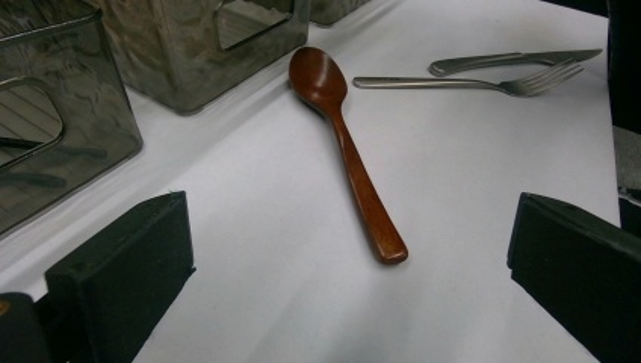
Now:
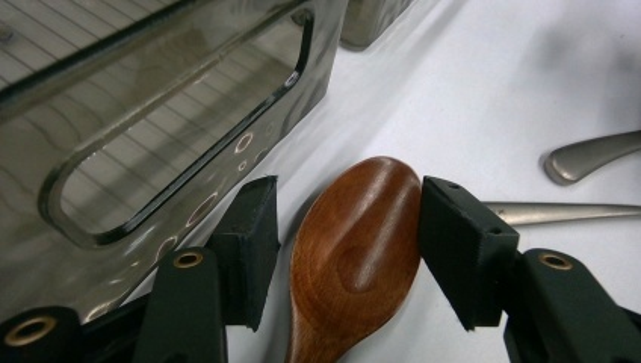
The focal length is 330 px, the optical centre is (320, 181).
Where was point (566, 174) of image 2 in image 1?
[440, 70]
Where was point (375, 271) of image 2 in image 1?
[326, 82]
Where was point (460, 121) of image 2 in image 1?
[383, 53]
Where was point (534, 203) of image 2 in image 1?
[419, 79]
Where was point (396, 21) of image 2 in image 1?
[350, 16]
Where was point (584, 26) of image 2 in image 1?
[471, 16]
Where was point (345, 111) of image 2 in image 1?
hidden
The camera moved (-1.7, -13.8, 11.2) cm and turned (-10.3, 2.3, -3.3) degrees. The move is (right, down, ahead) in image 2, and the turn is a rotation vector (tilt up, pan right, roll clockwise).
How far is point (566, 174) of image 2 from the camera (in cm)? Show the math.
Same point in image 1: (440, 70)
Lens distortion: small
Without the rotation = (440, 70) rotated by (10.3, -2.3, 3.3) degrees = (442, 9)
Shift in y = 9 - 174 = -165 px
Pixels from centre = 9 - 181 = -172 px
Depth = (focal length × move down - pixels from centre × move ahead) / shift = (330 × (-13.8) - (-172) × 11.2) / (-165) = (-4554 - (-1926.4)) / (-165) = -2627.6 / (-165) = 15.9 cm
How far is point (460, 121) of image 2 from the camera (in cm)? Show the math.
Same point in image 1: (383, 53)
Lens distortion: small
Without the rotation = (383, 53) rotated by (10.3, -2.3, 3.3) degrees = (384, -16)
Shift in y = -16 - 121 = -137 px
Pixels from centre = -16 - 181 = -197 px
Depth = (focal length × move down - pixels from centre × move ahead) / shift = (330 × (-13.8) - (-197) × 11.2) / (-137) = (-4554 - (-2206.4)) / (-137) = -2347.6 / (-137) = 17.1 cm
